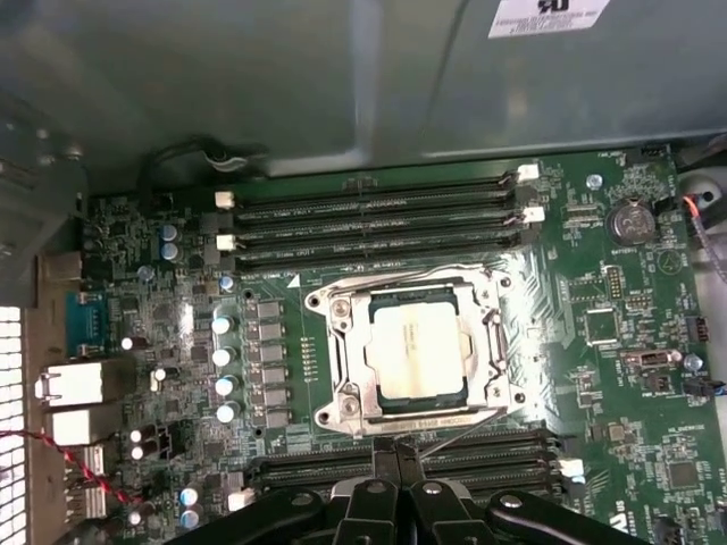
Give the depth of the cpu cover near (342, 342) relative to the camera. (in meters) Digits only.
0.214

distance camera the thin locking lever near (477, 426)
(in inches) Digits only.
8.5

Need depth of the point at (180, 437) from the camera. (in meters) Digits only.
0.213

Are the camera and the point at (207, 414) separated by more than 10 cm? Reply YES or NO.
YES

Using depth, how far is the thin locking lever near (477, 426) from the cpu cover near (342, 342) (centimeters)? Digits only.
7.6

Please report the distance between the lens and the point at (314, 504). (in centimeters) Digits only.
9.9

